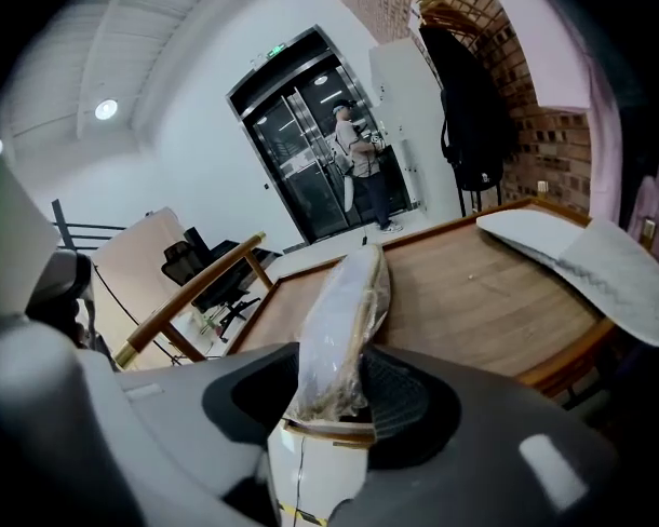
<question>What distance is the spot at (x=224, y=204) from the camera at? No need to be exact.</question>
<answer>3.0 m from the camera.</answer>
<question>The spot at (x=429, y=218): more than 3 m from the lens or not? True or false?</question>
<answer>false</answer>
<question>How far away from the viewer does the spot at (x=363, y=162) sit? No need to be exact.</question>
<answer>Somewhere near 1.6 m.</answer>
